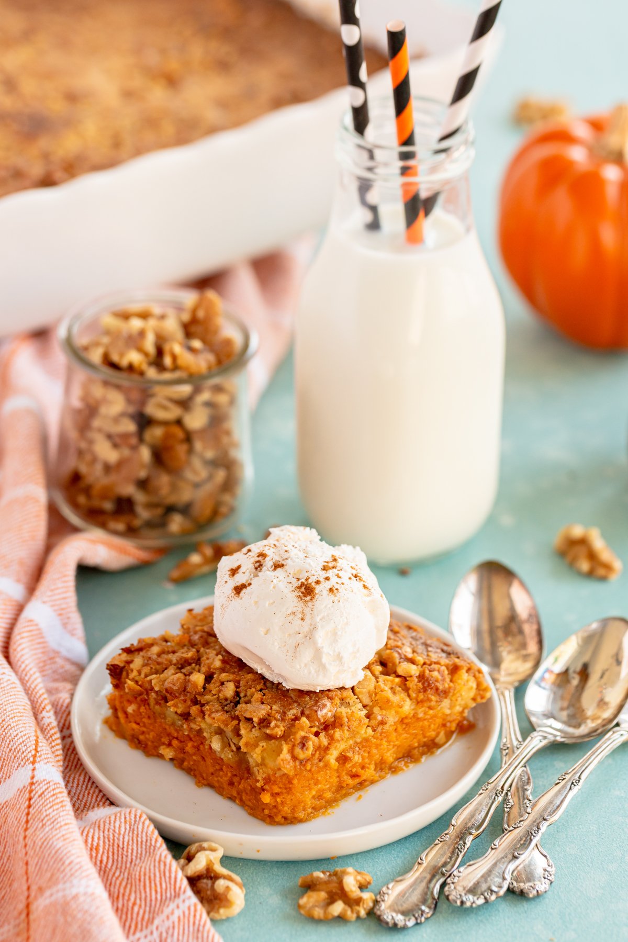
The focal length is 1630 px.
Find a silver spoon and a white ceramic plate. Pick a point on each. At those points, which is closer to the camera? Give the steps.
Silver spoon: pixel (508, 666), depth ≈ 50.5 cm
White ceramic plate: pixel (226, 816), depth ≈ 45.4 cm
Compare the depths: 45.4 < 50.5
Closer: white ceramic plate
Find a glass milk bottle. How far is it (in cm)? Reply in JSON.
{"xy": [400, 351], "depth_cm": 52.0}
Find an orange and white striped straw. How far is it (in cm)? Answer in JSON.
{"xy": [405, 127], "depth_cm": 48.8}
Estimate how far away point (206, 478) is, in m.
0.559
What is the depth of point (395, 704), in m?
0.455
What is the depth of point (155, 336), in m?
0.552
